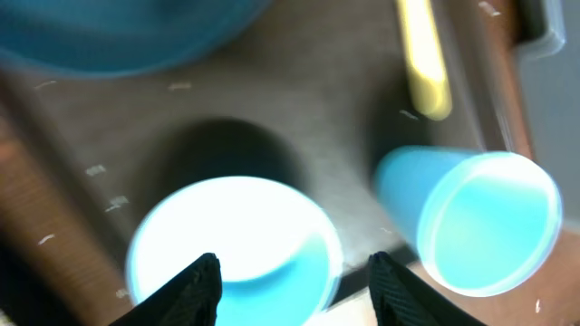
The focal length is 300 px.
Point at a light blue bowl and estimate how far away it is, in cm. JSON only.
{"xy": [105, 37], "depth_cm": 16.9}
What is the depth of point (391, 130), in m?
0.218
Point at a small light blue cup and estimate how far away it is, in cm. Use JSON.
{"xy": [472, 203], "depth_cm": 18.7}
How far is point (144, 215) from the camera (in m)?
0.205
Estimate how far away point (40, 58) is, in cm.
14.2
